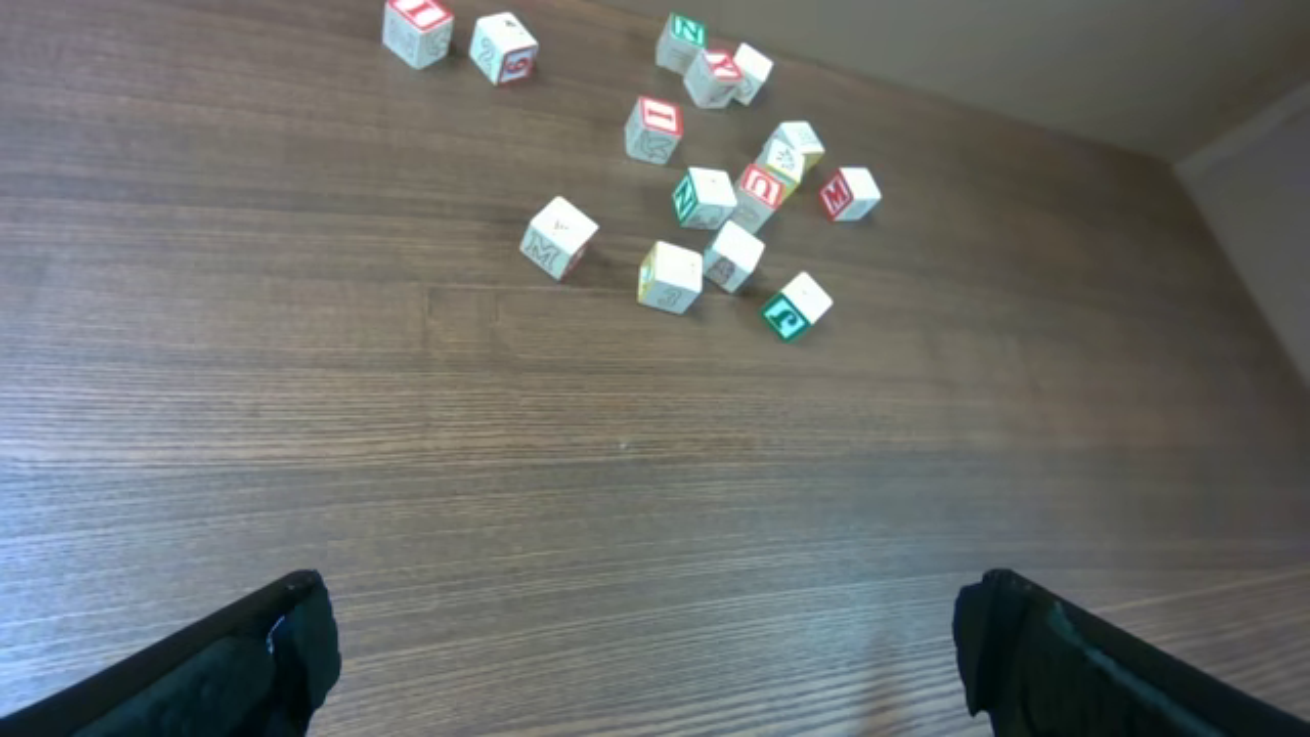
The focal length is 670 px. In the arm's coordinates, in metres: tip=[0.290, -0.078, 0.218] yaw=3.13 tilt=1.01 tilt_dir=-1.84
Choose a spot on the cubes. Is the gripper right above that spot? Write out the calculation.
Cubes: at (705, 199)
Going straight down, the gripper lands at: (446, 685)
Offset right in the picture ≈ 0.114 m
Offset up in the picture ≈ 0.289 m
Picture right, in the arm's axes = (cos(yaw), sin(yaw)) = (cos(3.13), sin(3.13)) = (-1.000, 0.012)
Picture up, in the arm's axes = (-sin(yaw), cos(yaw)) = (-0.012, -1.000)
Move = offset right × picture right + offset up × picture up = 0.114 × (-1.000, 0.012) + 0.289 × (-0.012, -1.000) = (-0.117, -0.288) m
Goal = tip + move = (0.290, -0.078) + (-0.117, -0.288) = (0.173, -0.366) m
Length of the move = √((-0.117)² + (-0.288)²) = 0.311 m
Lined up (within 0.02 m)? 0.311 ≥ 0.02, so no
